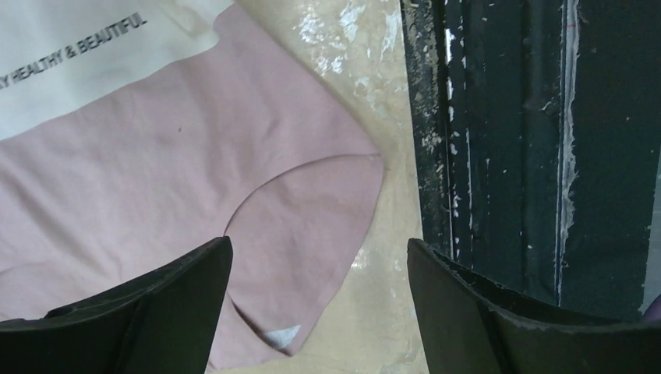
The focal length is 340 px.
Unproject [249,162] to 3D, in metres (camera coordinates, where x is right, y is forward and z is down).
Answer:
(-0.054, 0.216, -0.017)

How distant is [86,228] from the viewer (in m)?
0.240

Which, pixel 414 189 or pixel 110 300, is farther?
pixel 414 189

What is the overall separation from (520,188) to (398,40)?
0.370ft

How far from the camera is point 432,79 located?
192 mm

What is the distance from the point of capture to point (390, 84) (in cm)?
19.6

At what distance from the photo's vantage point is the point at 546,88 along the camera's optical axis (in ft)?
0.600

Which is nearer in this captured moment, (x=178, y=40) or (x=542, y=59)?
(x=542, y=59)

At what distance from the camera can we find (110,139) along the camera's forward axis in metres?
0.219

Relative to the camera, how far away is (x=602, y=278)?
20.4cm

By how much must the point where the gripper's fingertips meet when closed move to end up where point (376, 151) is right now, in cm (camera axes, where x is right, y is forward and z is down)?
(3.3, 5.8, -4.7)

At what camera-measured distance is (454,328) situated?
89 mm

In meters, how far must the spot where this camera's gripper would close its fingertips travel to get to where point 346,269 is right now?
0.088

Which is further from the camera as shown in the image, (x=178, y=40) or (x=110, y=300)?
(x=178, y=40)

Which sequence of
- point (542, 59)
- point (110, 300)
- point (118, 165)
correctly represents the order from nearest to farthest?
1. point (110, 300)
2. point (542, 59)
3. point (118, 165)

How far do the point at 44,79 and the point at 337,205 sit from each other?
20.4cm

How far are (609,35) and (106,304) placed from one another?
23.9 centimetres

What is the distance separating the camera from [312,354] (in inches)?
9.84

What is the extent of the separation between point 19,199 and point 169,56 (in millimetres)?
158

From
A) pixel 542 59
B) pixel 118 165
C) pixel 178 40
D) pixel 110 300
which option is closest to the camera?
pixel 110 300

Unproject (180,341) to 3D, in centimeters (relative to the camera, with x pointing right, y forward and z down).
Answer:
(-4.5, 9.7, 4.5)

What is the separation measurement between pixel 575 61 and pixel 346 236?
16.1 cm

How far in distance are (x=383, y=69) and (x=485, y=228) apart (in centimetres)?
11.5

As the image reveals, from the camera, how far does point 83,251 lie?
245mm

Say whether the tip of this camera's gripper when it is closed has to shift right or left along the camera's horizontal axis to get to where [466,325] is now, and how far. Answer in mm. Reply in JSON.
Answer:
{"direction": "right", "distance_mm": 39}

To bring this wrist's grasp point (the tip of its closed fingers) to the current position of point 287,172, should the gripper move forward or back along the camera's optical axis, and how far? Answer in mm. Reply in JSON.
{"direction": "forward", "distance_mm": 67}

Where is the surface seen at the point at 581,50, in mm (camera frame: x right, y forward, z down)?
(128, 173, -72)
